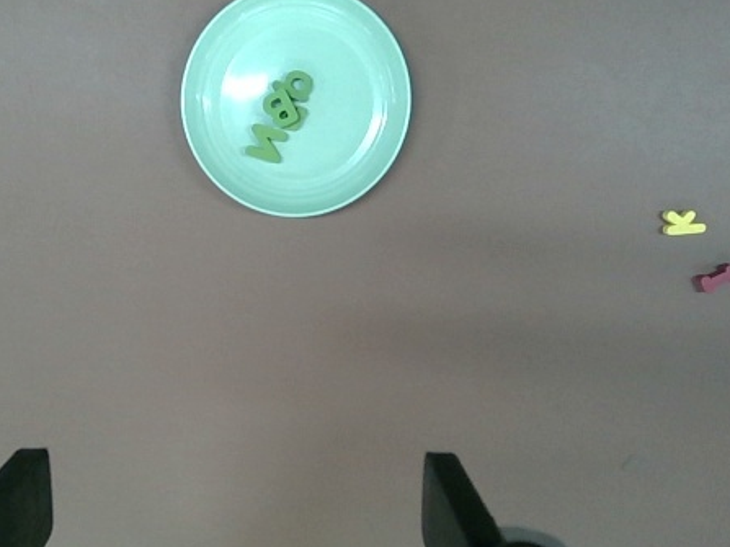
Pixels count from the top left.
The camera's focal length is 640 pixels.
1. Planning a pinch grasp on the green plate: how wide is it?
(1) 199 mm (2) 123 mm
(1) 199 mm
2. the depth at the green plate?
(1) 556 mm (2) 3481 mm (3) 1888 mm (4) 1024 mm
(1) 556 mm
